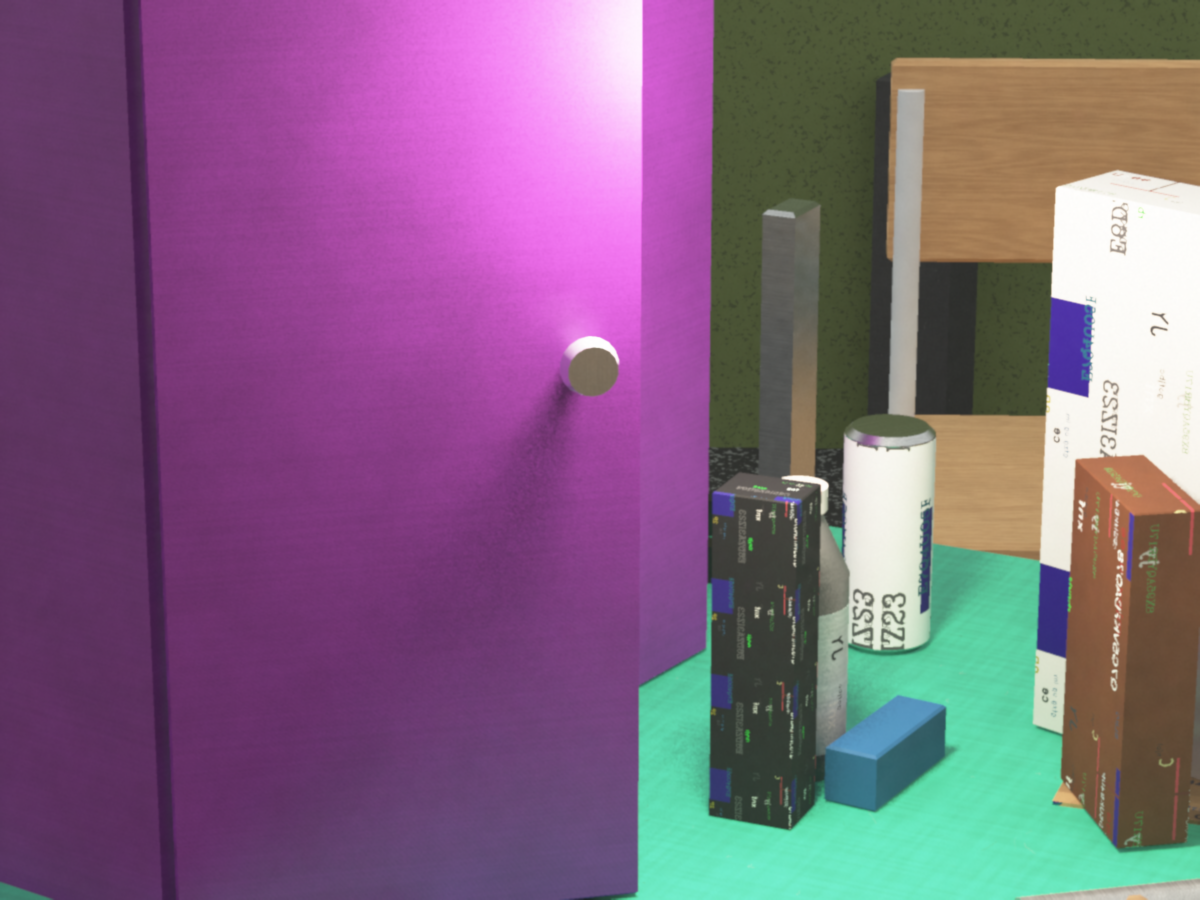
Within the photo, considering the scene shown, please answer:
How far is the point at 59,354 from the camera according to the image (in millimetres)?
1557

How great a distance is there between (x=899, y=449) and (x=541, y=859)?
40.1 cm

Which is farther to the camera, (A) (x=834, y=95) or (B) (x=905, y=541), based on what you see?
(A) (x=834, y=95)

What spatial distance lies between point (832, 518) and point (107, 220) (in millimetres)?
3241

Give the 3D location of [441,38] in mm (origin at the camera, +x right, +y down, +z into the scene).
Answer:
(-71, -184, 1506)

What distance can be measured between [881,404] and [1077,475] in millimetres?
3193

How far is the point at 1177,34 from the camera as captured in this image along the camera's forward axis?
4.798 metres

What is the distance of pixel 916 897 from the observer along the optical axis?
5.445 ft

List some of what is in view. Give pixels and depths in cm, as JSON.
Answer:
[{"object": "can", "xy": [888, 531], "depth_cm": 194.0}]

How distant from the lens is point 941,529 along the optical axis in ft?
10.751

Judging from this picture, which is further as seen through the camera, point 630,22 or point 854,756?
point 854,756

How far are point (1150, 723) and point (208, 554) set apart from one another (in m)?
0.485

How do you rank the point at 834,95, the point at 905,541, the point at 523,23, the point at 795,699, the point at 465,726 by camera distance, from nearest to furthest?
1. the point at 523,23
2. the point at 465,726
3. the point at 795,699
4. the point at 905,541
5. the point at 834,95

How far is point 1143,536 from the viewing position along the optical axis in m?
1.657

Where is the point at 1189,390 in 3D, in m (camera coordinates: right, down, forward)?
(0.305, -0.031, 1.737)

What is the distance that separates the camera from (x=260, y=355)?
5.025ft

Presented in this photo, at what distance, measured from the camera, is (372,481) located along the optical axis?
156.2 centimetres

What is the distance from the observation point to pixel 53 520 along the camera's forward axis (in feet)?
5.208
